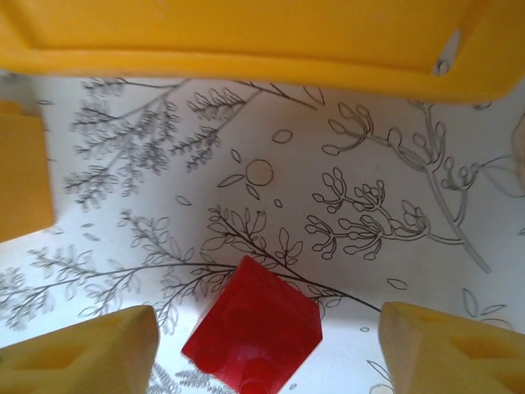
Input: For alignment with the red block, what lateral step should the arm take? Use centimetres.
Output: left by 0.5
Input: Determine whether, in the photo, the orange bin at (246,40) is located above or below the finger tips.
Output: above
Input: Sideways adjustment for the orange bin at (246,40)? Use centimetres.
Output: left by 0.5
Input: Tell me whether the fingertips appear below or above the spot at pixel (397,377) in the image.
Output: above
